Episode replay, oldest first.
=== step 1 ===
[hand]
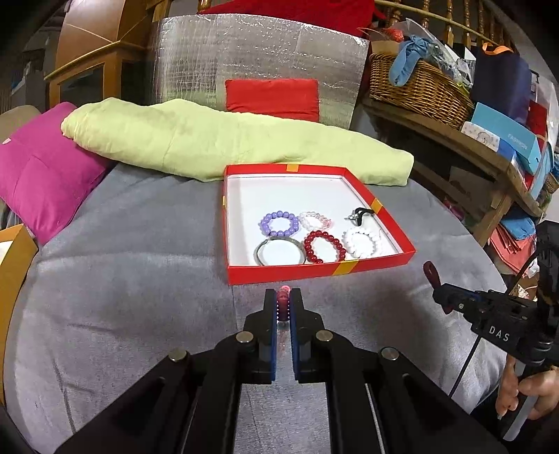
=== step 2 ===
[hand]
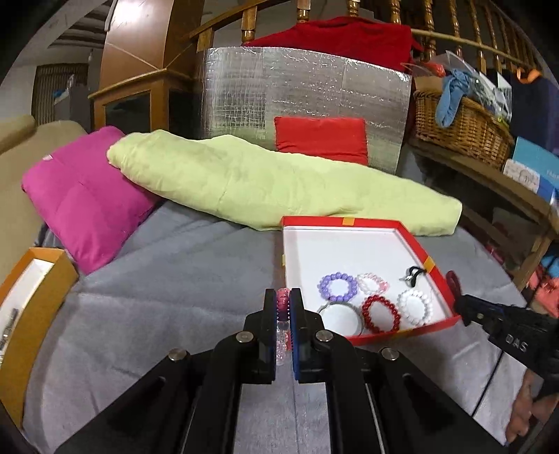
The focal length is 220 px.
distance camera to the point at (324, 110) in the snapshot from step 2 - 83.5 centimeters
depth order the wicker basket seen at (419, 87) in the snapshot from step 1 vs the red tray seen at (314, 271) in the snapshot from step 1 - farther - the wicker basket
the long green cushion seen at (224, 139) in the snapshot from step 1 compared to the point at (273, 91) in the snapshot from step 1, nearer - the long green cushion seen at (224, 139) in the snapshot from step 1
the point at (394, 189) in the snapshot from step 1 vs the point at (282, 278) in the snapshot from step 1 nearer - the point at (282, 278) in the snapshot from step 1
